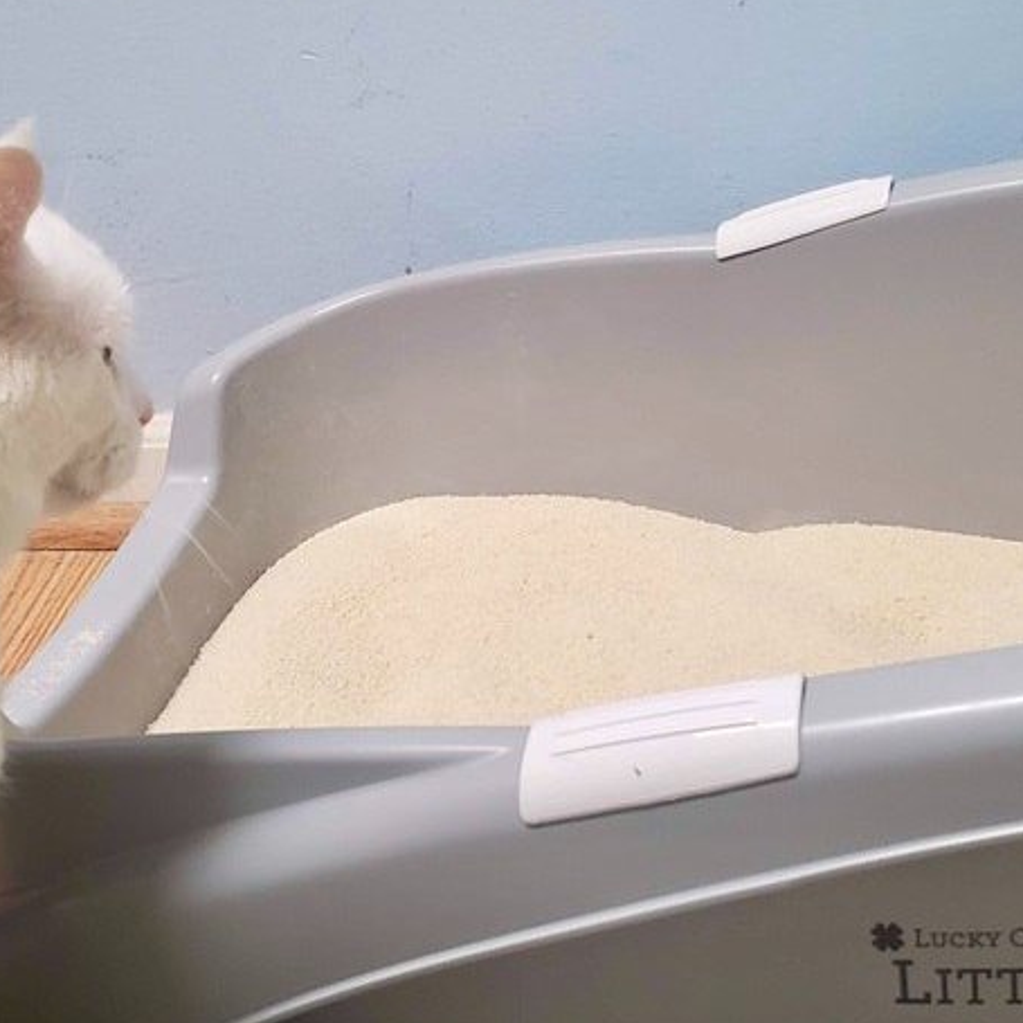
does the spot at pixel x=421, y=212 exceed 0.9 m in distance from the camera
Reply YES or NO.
YES

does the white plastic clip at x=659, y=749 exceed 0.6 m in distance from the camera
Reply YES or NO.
YES

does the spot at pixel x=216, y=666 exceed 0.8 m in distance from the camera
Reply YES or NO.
YES

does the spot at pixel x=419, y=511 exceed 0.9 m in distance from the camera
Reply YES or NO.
YES

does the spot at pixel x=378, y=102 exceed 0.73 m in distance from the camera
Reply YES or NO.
YES

